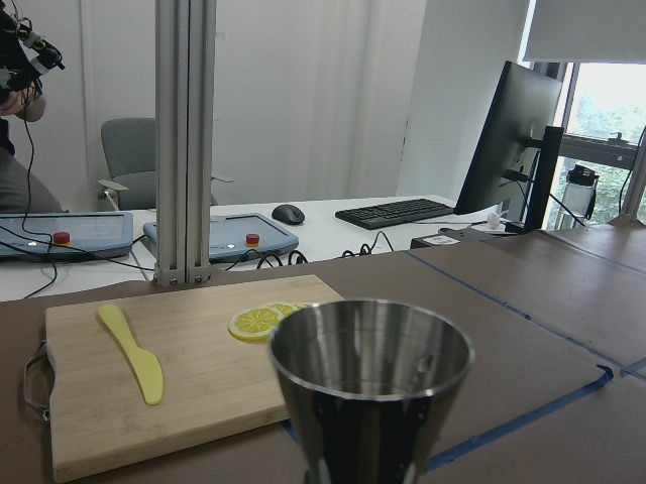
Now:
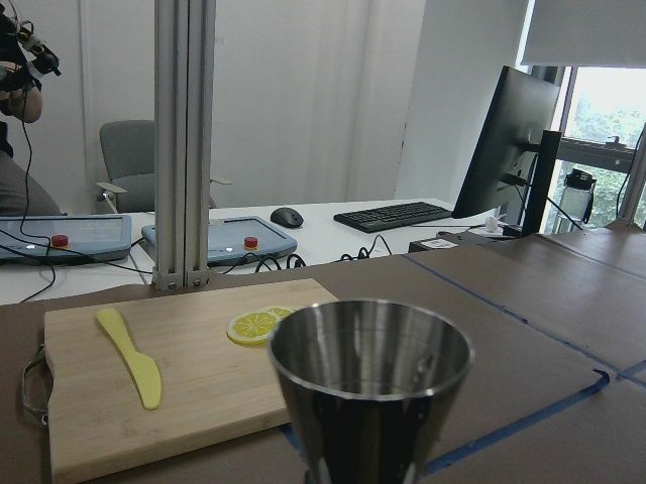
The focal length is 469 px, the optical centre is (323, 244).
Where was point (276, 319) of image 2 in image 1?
[278, 315]
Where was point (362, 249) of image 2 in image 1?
[364, 245]
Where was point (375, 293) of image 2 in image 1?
[377, 290]
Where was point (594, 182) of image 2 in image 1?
[596, 178]
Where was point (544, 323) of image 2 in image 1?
[547, 319]
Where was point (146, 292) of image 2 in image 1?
[148, 289]
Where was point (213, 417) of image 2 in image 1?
[215, 413]
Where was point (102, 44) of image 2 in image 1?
[103, 42]
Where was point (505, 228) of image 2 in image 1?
[507, 224]
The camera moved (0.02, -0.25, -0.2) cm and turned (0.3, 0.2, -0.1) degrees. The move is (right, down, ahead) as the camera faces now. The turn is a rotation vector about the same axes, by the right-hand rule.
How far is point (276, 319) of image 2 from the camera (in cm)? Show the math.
Match in image 1: (278, 315)
Lens distortion: small
With the camera's turn undone = (278, 315) rotated by (-0.3, -0.2, 0.1) degrees = (276, 317)
Disparity in y = 317 - 319 = -2 px, too small to triangulate
Depth ~ 51.3 cm
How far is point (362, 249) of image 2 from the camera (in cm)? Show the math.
Match in image 1: (364, 245)
Lens distortion: small
With the camera's turn undone = (364, 245) rotated by (-0.3, -0.2, 0.1) degrees = (362, 248)
Disparity in y = 248 - 249 = -1 px, too small to triangulate
Depth ~ 90.9 cm
